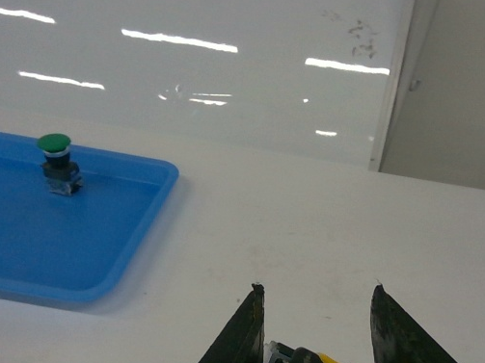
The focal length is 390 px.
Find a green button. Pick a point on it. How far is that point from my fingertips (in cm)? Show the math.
Where the fingertips would meet: pixel (316, 304), depth ≈ 10.1 cm
Green button: pixel (54, 142), depth ≈ 48.2 cm
Forward = object depth - fingertip depth = 48.2 - 10.1 = 38.1 cm
Right of the fingertips ≈ -29.3 cm
Down from the fingertips ≈ -11.8 cm
Straight-line distance = sqrt(forward^2 + right^2 + down^2) = sqrt(38.1^2 + (-29.3)^2 + (-11.8)^2) = 49.5 cm
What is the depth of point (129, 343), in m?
0.374
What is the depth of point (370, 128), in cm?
69.4
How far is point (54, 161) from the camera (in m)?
0.487
